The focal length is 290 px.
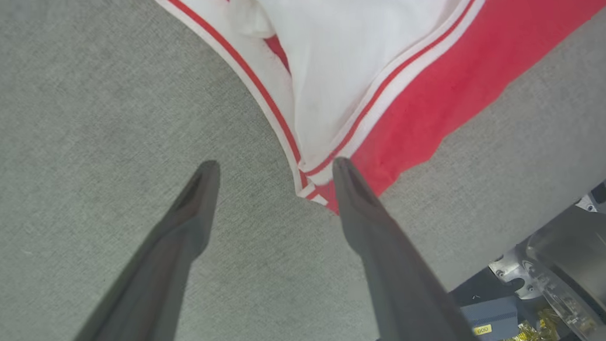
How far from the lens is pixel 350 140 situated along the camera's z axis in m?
0.15

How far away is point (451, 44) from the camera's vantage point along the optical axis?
0.15 metres

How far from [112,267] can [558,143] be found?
30.5 cm

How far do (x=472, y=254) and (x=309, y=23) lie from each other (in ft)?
0.62

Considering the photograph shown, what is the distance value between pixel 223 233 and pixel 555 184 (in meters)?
0.22

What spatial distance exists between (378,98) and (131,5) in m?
0.14

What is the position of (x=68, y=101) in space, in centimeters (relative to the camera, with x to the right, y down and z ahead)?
(-13.5, -3.9, 15.3)

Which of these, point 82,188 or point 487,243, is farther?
point 487,243

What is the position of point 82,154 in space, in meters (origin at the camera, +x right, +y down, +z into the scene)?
(-0.132, -0.009, 0.163)

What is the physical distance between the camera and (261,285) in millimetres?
201

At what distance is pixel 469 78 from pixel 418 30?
4.1 cm

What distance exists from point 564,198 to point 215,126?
236 millimetres

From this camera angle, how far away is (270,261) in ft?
0.64

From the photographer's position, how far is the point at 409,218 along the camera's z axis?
19.4cm

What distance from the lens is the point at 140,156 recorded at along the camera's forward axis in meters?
0.16

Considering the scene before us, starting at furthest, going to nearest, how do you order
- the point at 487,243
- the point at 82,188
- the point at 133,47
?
the point at 487,243 → the point at 82,188 → the point at 133,47

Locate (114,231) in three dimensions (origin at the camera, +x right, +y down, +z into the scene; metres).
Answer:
(-0.121, 0.039, 0.180)

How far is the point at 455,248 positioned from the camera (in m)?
0.21

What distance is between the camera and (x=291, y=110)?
0.525 ft

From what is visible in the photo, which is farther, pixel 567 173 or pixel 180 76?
pixel 567 173

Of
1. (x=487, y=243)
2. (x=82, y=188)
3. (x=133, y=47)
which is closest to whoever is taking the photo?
(x=133, y=47)

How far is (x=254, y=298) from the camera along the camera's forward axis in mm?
204
